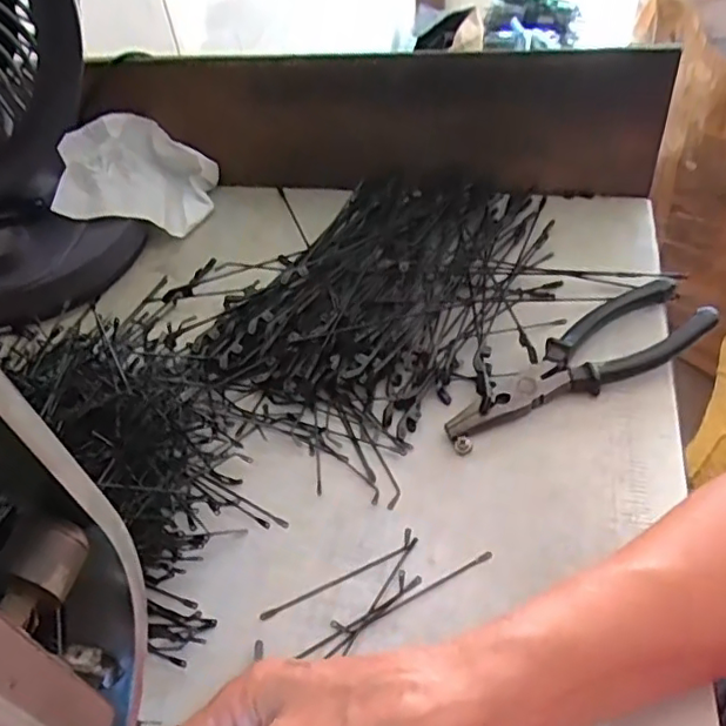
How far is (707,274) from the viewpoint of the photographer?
1.204 metres

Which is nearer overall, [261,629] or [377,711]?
[377,711]

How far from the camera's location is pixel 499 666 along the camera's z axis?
0.742ft

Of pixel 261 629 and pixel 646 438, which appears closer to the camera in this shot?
pixel 261 629

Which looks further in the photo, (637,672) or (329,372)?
(329,372)

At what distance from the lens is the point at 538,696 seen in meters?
0.227

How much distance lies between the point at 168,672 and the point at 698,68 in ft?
3.484

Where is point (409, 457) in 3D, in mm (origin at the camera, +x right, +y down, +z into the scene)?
(27, 55, 387)

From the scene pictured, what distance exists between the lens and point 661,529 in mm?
280

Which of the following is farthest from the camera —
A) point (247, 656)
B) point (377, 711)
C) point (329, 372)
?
point (329, 372)

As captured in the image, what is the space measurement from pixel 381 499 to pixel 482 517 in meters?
0.055

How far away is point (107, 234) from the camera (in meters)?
0.515

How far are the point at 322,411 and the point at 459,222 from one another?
0.628 feet

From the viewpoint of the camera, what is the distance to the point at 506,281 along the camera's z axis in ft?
1.537

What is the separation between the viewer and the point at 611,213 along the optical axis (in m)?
0.524

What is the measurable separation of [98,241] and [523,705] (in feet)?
1.434

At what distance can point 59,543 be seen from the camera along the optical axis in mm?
176

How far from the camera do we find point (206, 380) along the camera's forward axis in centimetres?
43.8

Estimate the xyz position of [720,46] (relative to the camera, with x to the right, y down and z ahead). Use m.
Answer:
(0.585, -0.517, 1.094)

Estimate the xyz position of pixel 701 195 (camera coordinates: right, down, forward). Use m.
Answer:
(0.552, -0.273, 1.091)

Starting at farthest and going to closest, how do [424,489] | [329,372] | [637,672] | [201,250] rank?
[201,250] > [329,372] > [424,489] > [637,672]

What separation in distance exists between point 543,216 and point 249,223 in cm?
24.2

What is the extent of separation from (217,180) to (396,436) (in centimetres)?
31.6
